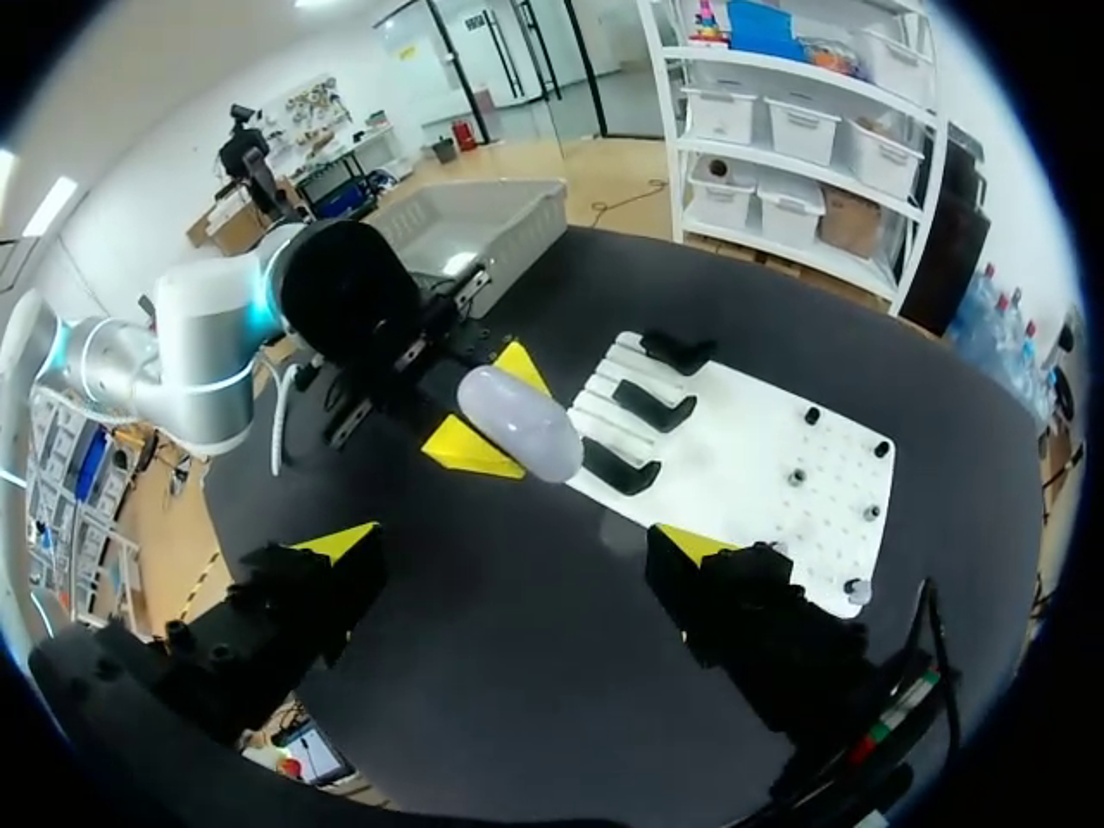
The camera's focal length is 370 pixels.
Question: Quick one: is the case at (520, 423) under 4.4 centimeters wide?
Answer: yes

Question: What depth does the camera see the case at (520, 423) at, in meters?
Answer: 0.122

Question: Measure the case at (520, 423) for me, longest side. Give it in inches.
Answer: 2.2

